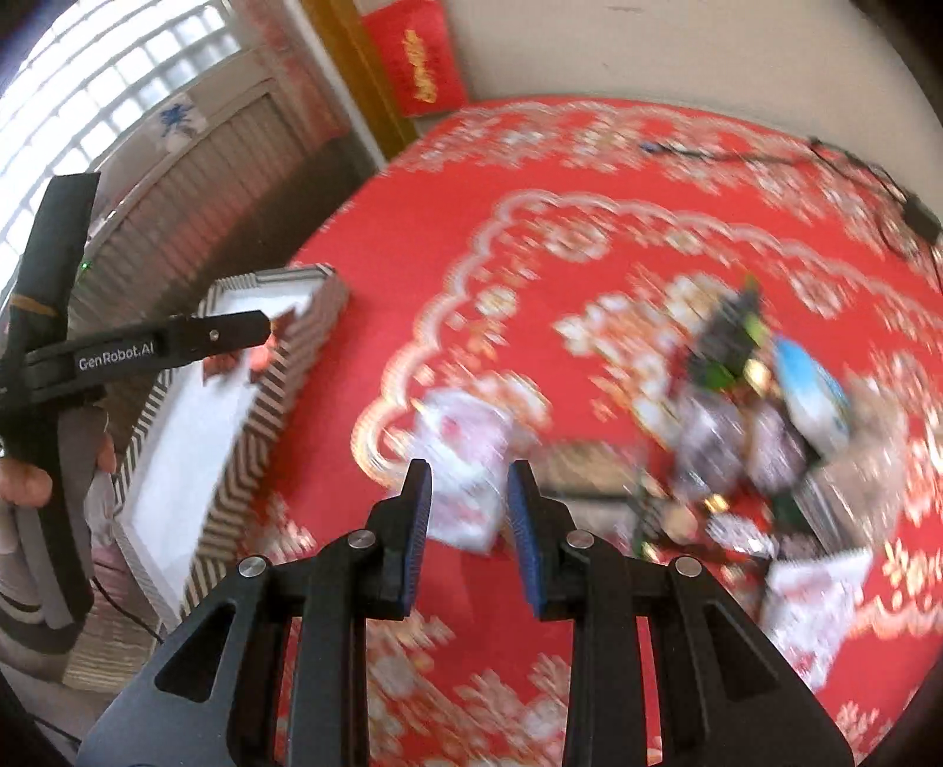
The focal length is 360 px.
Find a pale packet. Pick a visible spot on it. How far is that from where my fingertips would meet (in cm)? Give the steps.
Where the fingertips would meet: pixel (470, 486), depth ≈ 12.9 cm
Pale packet: pixel (465, 454), depth ≈ 17.6 cm
Ahead = object depth - fingertip depth = 17.6 - 12.9 = 4.7 cm
Right of the fingertips ≈ -0.2 cm
Down from the fingertips ≈ -0.3 cm
Distance = sqrt(ahead^2 + right^2 + down^2) = sqrt(4.7^2 + (-0.2)^2 + (-0.3)^2) = 4.7 cm
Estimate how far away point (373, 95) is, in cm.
50.8
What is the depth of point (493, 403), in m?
0.21
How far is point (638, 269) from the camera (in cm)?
22.1
